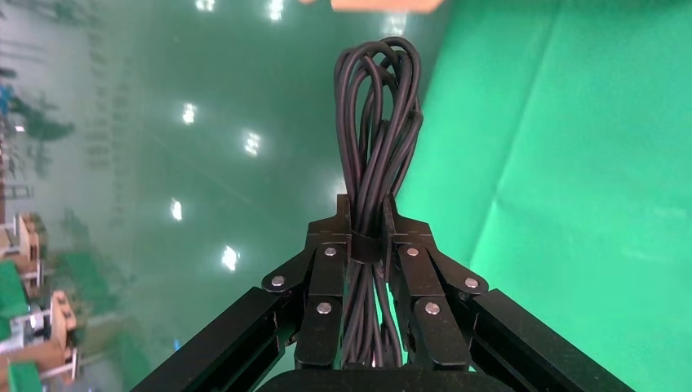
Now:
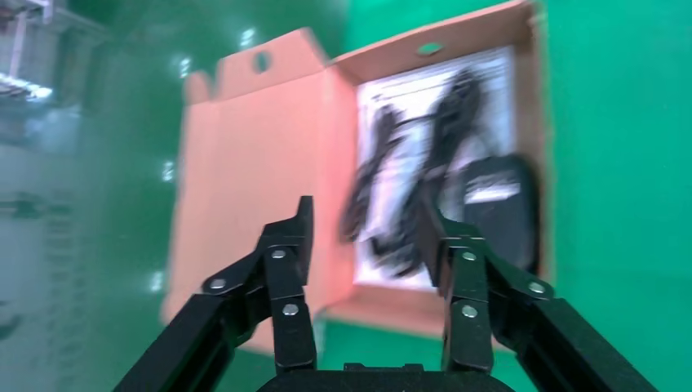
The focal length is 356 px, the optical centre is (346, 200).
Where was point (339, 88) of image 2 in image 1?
out of view
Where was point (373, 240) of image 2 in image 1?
out of view
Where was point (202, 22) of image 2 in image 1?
out of view
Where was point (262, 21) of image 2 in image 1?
out of view
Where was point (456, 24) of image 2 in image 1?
out of view
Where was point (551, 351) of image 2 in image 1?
on the gripper
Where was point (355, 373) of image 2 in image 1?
on the gripper
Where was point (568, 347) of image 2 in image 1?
on the gripper
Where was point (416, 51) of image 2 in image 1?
out of view
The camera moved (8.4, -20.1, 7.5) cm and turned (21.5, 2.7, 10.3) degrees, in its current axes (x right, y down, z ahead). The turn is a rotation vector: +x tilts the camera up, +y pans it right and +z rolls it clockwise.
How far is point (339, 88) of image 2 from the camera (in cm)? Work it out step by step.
Match in image 1: out of view, so can't triangulate
Estimated depth ≈ 34.4 cm
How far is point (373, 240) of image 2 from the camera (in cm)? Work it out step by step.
Match in image 1: out of view, so can't triangulate
Estimated depth ≈ 33.3 cm
